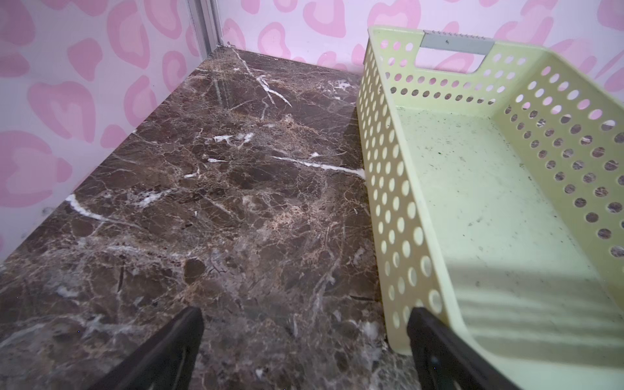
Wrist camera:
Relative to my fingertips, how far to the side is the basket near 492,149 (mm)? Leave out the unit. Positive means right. +229
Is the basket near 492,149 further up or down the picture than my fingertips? up
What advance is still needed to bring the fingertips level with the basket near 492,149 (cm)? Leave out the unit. 19.7
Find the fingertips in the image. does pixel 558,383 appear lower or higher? lower
